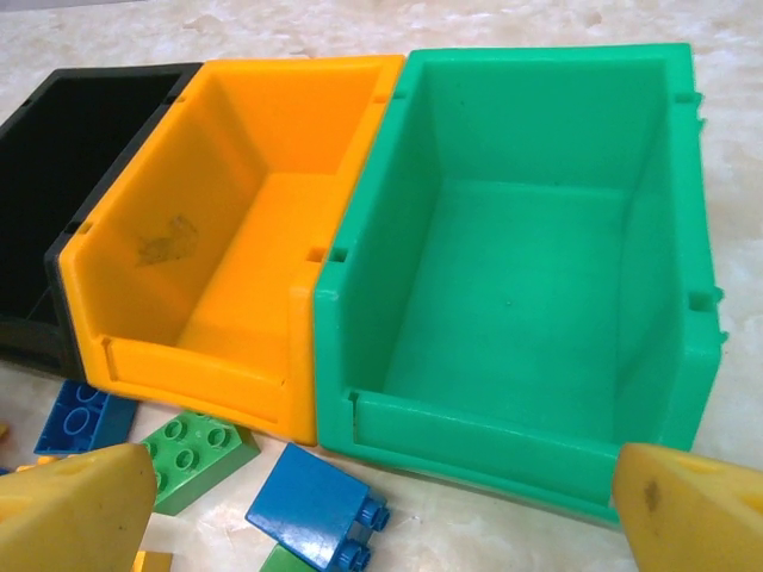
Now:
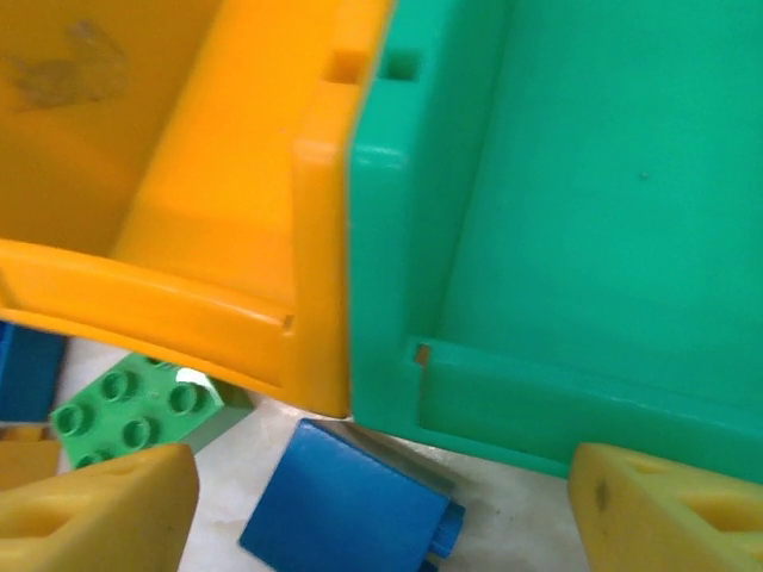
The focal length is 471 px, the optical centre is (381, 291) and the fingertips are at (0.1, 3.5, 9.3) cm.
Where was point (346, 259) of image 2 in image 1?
[315, 342]
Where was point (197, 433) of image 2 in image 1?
[223, 461]
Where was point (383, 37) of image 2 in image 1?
[332, 242]
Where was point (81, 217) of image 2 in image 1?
[161, 325]
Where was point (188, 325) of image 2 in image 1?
[222, 387]
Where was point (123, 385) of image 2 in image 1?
[179, 429]
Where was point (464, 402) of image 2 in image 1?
[376, 422]
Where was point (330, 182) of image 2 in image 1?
[308, 305]
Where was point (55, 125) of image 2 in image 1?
[155, 273]
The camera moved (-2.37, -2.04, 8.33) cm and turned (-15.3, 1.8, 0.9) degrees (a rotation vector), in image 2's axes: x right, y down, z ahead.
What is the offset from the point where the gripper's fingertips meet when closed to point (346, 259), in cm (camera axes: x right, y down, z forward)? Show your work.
Same point in image 1: (315, 342)
Lens distortion: small
Corrected for the turn = (315, 342) rotated by (15.3, -1.8, -0.9) degrees = (299, 216)
Disparity in x = 299 − 346 = -47 px
Pixels from centre = 299 − 381 = -82 px
Depth = (focal length × move right − pixels from centre × move ahead) / disparity = (471 × (-2.37) − (-82) × 8.33) / (-47) = (-1116.27 − (-683.06)) / (-47) = -433.21 / (-47) = 9.2 cm
Right of the camera = (x − centre x) × depth / focal length = (346 − 381) × 9.2 / 471 = -0.7 cm
Down from the camera = (y − centre y) × depth / focal length = (259 − 291) × 9.2 / 471 = -0.6 cm
Offset = (right, down, depth) − fingertips = (-0.7, -0.6, 9.2) − (0.1, 3.5, 9.3) = (-0.8, -4.1, -0.1) cm
Between the fingers? no
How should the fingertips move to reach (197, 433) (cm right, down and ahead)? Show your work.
Same point in image 1: (223, 461)
Lens distortion: small
Corrected for the turn = (223, 461) rotated by (15.3, -1.8, -0.9) degrees = (218, 332)
Disparity in y = 332 − 433 = -101 px
Pixels from centre = 332 − 291 = 41 px
Depth = (focal length × move down − pixels from centre × move ahead) / disparity = (471 × (-2.04) − 41 × 8.33) / (-101) = (-960.84 − 341.53) / (-101) = -1302.37 / (-101) = 12.9 cm
Right of the camera = (x − centre x) × depth / focal length = (197 − 381) × 12.9 / 471 = -5.0 cm
Down from the camera = (y − centre y) × depth / focal length = (433 − 291) × 12.9 / 471 = 3.9 cm
Offset = (right, down, depth) − fingertips = (-5.0, 3.9, 12.9) − (0.1, 3.5, 9.3) = (-5.1, 0.4, 3.6) cm
Between the fingers? no
